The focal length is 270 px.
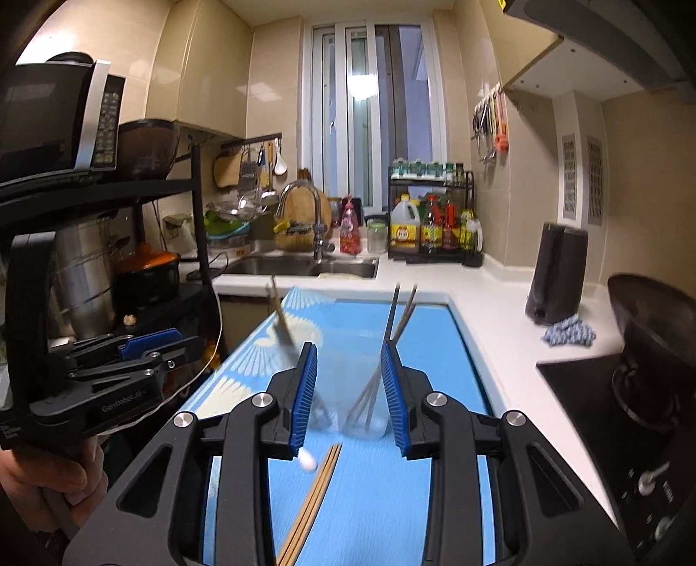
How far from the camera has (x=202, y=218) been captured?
78.6 centimetres

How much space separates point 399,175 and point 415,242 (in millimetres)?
308

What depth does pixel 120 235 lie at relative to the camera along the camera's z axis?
0.744 meters

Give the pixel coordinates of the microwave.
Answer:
(57, 117)

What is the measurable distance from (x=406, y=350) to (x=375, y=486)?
332mm

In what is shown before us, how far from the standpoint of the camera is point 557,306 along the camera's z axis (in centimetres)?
48.1

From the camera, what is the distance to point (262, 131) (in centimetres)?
122.8

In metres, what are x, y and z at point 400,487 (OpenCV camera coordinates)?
(0.066, 0.250, 0.257)

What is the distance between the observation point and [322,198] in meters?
1.230

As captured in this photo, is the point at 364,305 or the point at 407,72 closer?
the point at 364,305

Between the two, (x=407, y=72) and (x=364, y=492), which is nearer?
(x=364, y=492)

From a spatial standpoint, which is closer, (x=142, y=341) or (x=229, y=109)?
(x=142, y=341)

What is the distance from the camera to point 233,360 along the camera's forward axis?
0.500m

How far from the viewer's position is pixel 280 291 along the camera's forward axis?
84.2cm

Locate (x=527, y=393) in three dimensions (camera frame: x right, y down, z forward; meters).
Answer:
(0.279, 0.168, 0.323)

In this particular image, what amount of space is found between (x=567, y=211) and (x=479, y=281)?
422mm

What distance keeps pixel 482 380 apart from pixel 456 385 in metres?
0.050

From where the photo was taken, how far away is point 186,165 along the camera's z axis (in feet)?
3.508
